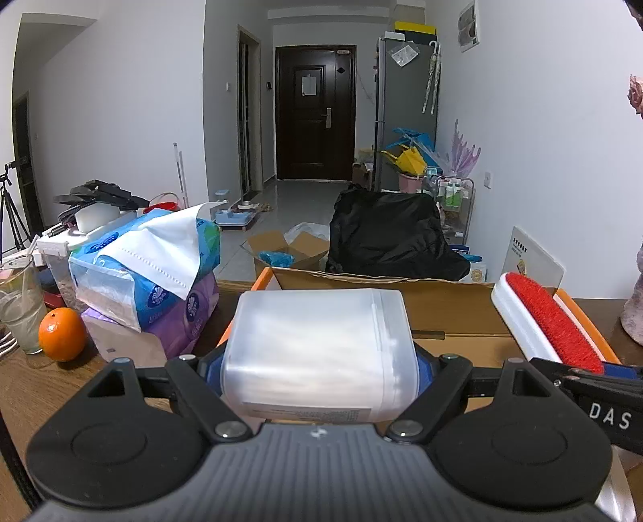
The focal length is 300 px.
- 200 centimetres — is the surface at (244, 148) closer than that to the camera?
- nope
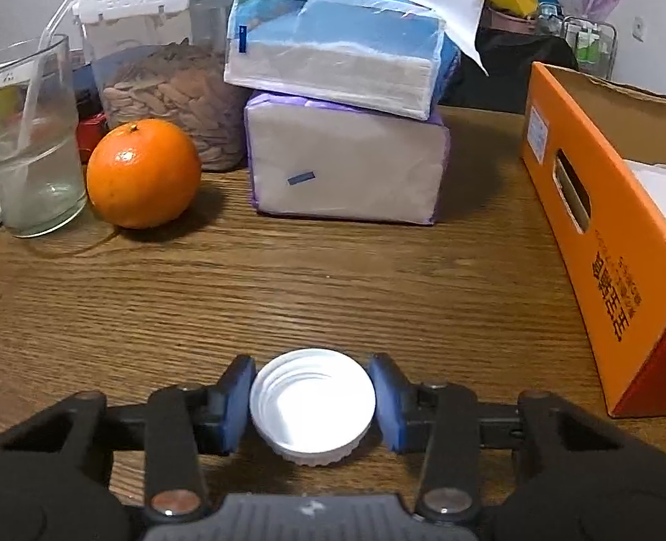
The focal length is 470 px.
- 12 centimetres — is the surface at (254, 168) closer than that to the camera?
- nope
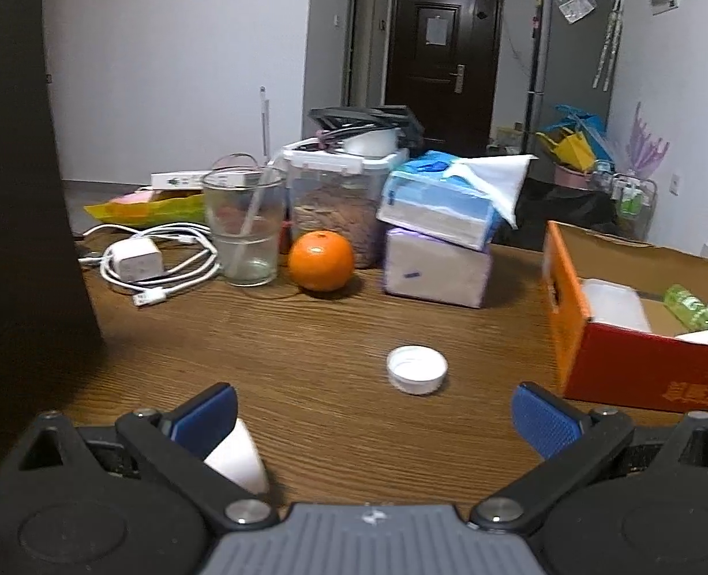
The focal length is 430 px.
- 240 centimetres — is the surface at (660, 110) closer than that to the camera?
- yep
